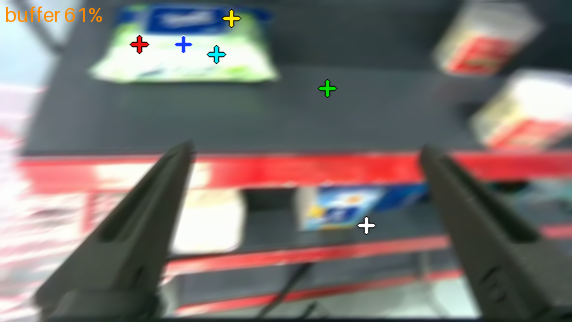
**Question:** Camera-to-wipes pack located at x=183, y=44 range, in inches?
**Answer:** 13

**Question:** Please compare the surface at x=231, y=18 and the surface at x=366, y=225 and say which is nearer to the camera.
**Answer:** surface at x=231, y=18

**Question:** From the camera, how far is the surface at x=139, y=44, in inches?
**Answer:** 13

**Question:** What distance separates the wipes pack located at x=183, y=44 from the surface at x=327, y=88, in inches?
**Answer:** 7

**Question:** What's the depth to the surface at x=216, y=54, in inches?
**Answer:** 13

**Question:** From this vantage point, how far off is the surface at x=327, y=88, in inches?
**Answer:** 16

